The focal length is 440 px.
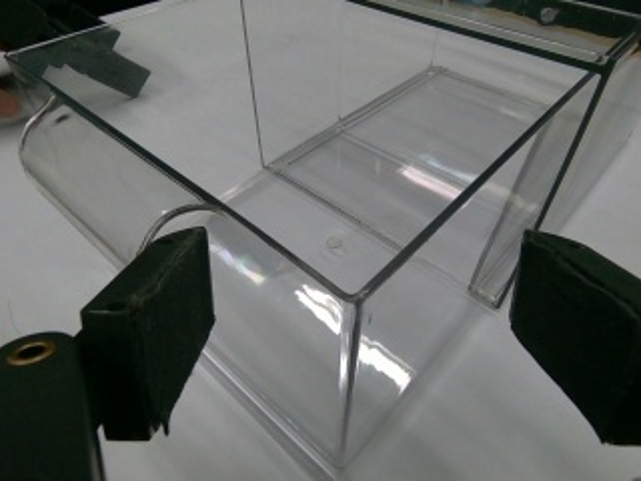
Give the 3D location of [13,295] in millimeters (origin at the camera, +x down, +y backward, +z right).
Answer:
(26, -202, -143)

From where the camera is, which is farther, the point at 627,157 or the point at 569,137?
the point at 627,157

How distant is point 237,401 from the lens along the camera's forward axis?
0.167 meters

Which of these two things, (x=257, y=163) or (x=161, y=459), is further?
(x=257, y=163)

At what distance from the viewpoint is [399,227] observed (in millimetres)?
230

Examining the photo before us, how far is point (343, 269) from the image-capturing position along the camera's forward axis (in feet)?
0.692

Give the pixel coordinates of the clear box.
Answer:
(353,331)

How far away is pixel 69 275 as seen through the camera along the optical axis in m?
0.210

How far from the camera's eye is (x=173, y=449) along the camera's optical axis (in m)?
0.155

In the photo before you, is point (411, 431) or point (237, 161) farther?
point (237, 161)

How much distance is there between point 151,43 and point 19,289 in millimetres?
131

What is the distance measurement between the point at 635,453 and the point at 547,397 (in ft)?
0.105

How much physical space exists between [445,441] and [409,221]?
11.4cm

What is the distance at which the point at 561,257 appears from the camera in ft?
0.273

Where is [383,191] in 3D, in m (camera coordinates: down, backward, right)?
(-0.028, -0.249, 0.036)

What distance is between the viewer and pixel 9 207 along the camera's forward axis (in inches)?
9.61

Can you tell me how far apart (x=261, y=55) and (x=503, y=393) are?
0.186 meters

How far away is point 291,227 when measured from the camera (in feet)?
0.759
